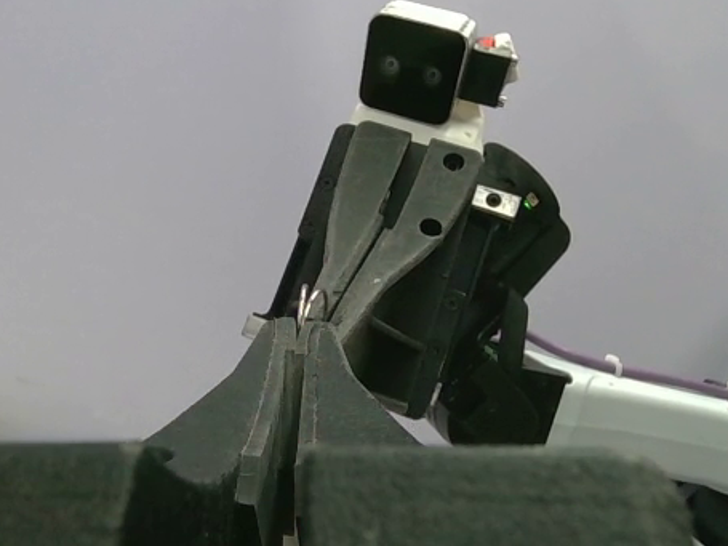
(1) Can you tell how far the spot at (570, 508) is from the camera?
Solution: About 0.033 meters from the camera.
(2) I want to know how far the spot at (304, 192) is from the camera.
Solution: That's 0.712 meters.
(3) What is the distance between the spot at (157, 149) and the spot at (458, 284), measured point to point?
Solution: That's roughly 0.562 meters.
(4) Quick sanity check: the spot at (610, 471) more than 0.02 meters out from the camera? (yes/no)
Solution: yes
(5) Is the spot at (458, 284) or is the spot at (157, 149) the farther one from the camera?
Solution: The spot at (157, 149) is further.
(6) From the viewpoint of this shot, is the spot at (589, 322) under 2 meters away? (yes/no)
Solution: yes
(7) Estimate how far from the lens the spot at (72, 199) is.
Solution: It's 0.720 meters away.
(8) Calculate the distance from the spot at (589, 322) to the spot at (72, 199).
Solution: Looks like 0.613 meters.
